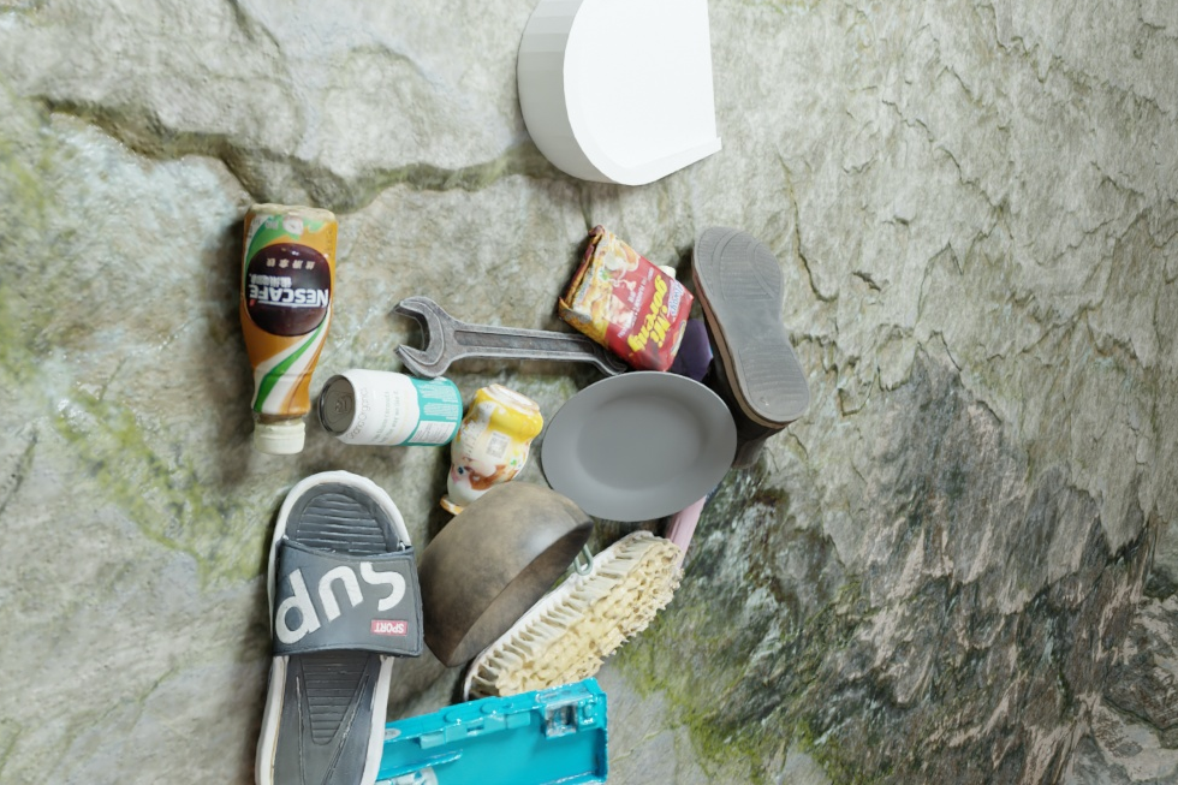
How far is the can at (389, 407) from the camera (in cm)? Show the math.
Opposite edges: (316, 406), (463, 406)
Real size across the line of sight ≈ 11.0 cm
Size in pixels = 463 − 316 = 147 px
Focal length ≈ 1100 px
Distance = focal length × real size ÷ size in pixels = 1100 × 11.0 ÷ 147 = 82.3 cm
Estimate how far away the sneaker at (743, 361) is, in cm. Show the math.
Opposite edges: (706, 228), (758, 454)
Real size across the line of sight ≈ 22.6 cm
Size in pixels = √((758 − 706)² + (454 − 228)²) = 232 px
Distance = focal length × real size ÷ size in pixels = 1100 × 22.6 ÷ 232 = 107.2 cm
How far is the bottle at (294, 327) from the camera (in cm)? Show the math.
Opposite edges: (293, 206), (275, 454)
Real size across the line of sight ≈ 16.7 cm
Size in pixels = √((293 − 275)² + (454 − 206)²) = 249 px
Distance = focal length × real size ÷ size in pixels = 1100 × 16.7 ÷ 249 = 73.8 cm
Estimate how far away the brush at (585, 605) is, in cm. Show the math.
Opposite edges: (466, 699), (652, 535)
Real size across the line of sight ≈ 23.3 cm
Size in pixels = √((652 − 466)² + (699 − 535)²) = 248 px
Distance = focal length × real size ÷ size in pixels = 1100 × 23.3 ÷ 248 = 103.3 cm
